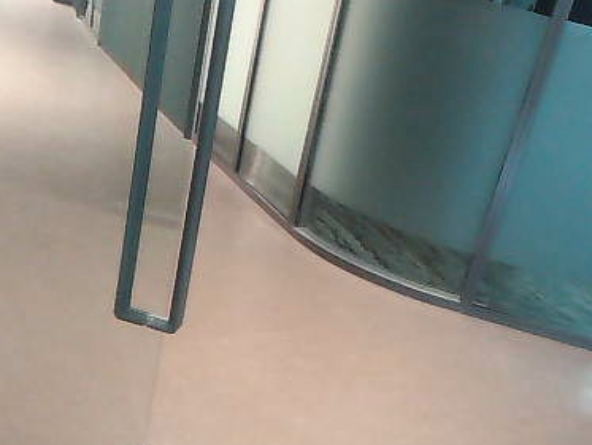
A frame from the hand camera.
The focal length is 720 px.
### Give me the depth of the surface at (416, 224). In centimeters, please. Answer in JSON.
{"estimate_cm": 305}

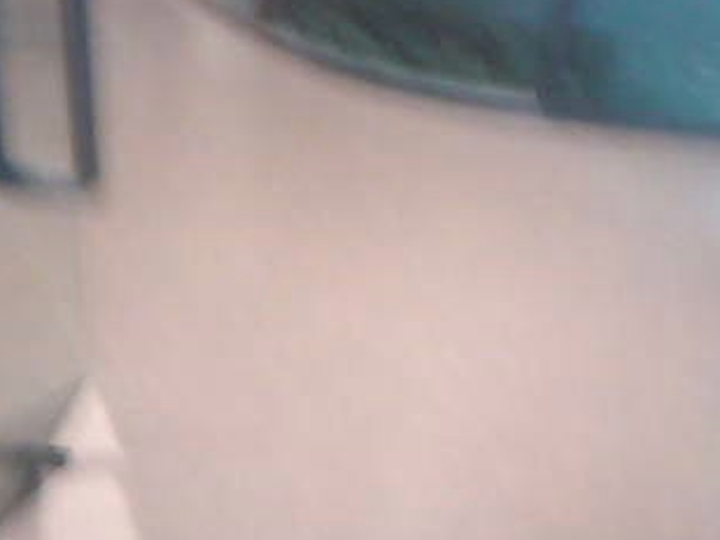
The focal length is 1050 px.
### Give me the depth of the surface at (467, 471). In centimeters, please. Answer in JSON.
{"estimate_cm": 160}

